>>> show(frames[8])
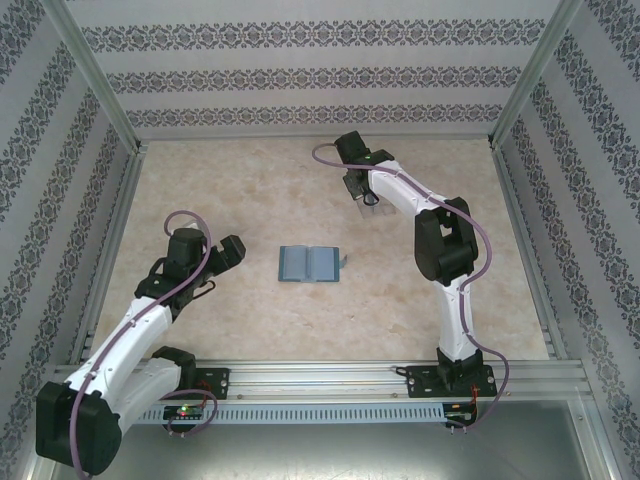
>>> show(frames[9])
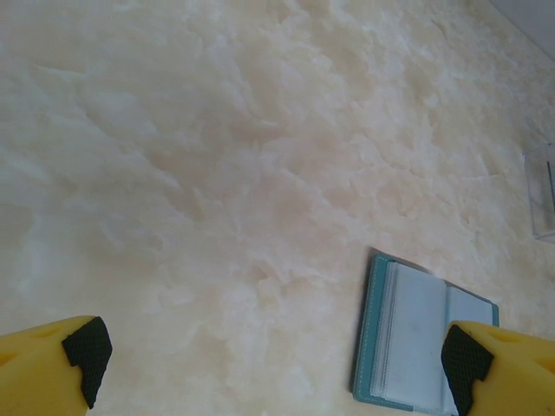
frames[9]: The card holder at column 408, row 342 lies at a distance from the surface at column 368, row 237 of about 82 mm.
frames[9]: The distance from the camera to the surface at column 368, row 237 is 269 mm.
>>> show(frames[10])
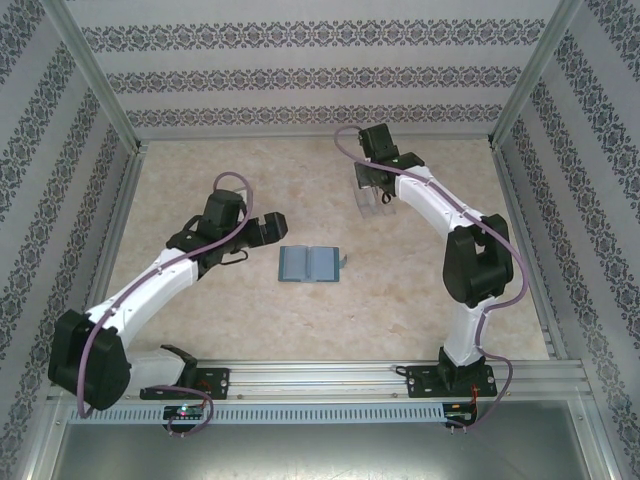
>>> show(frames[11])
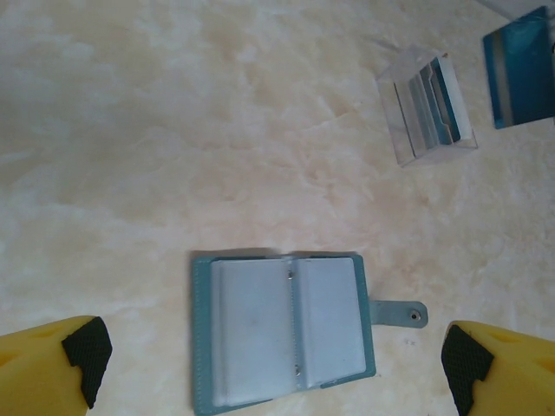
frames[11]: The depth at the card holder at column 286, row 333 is 250 mm.
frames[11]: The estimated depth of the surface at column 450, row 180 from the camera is 412 mm.
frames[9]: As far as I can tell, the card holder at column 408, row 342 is 246 mm from the camera.
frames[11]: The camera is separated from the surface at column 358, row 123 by 354 mm.
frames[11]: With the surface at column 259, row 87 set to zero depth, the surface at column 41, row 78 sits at -83 mm.
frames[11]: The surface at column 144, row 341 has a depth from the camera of 218 mm.
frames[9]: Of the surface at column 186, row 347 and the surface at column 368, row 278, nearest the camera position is the surface at column 186, row 347.
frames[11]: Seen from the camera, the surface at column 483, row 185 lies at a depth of 445 mm.
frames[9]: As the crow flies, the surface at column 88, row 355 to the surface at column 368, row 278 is 212 mm.
